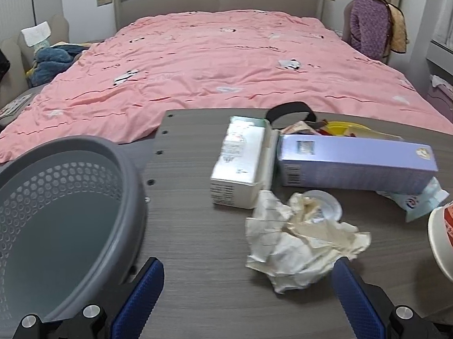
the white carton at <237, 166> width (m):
0.041
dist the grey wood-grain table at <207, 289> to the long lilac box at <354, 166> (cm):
15.6
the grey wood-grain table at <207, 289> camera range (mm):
170
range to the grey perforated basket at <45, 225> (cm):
28.0
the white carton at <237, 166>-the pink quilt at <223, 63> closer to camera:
white carton
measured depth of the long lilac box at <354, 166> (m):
0.195
